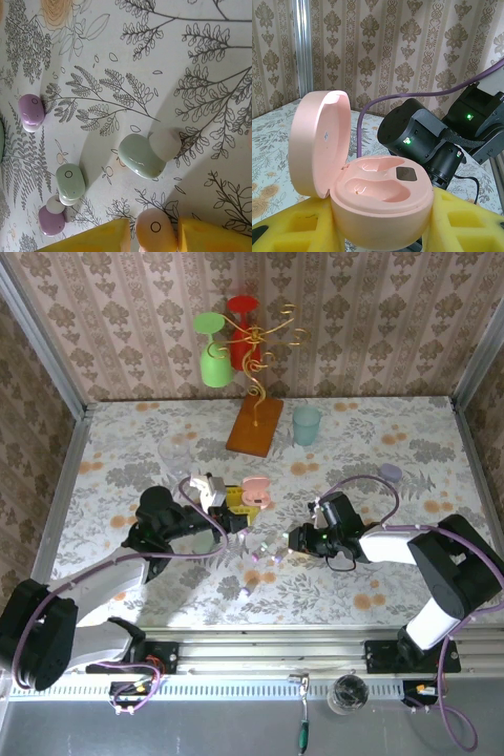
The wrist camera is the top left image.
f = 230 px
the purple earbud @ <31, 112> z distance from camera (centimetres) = 15.5
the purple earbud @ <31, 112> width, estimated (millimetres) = 15
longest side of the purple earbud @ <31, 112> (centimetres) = 2.7
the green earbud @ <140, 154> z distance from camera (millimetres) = 88
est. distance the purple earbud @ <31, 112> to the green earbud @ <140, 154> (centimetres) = 10.5
